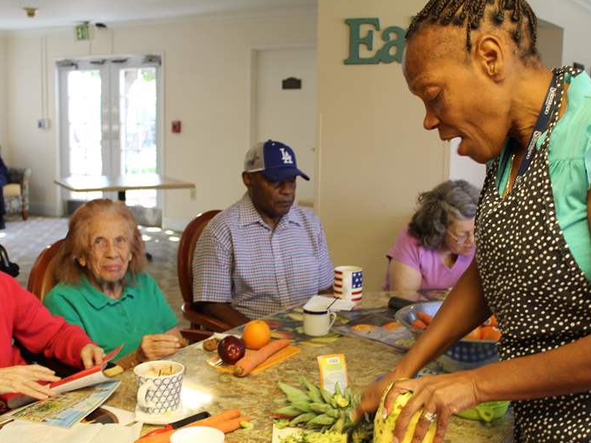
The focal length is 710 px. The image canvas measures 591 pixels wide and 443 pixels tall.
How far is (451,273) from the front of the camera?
2.98 m

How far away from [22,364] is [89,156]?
8.54 m

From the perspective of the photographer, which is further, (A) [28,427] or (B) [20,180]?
(B) [20,180]

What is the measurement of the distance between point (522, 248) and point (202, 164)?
795 centimetres

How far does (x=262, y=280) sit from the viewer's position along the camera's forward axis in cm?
284

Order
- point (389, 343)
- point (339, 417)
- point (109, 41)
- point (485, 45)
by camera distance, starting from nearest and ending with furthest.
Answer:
point (485, 45)
point (339, 417)
point (389, 343)
point (109, 41)

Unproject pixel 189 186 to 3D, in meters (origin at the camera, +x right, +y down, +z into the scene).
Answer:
(-1.04, -0.34, 6.94)

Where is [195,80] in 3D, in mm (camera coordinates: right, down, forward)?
(-1232, -1740, 8793)

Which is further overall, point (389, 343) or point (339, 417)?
point (389, 343)

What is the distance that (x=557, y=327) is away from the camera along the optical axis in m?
1.11

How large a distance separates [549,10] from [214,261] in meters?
4.21

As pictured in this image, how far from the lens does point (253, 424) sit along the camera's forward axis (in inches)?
56.9

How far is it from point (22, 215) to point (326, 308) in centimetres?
910

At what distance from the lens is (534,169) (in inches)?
42.9

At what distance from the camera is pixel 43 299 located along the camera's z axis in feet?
7.41

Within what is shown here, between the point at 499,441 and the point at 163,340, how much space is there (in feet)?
3.10

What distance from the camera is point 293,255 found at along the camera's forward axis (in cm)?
294

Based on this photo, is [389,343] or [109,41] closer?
[389,343]

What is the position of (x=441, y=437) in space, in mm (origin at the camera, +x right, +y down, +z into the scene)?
(232, 344, 1134)

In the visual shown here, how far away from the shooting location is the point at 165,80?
903 cm

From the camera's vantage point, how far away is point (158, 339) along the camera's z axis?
1959 millimetres

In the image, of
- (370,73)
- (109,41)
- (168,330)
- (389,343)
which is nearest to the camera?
(389,343)

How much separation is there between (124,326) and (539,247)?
163 centimetres
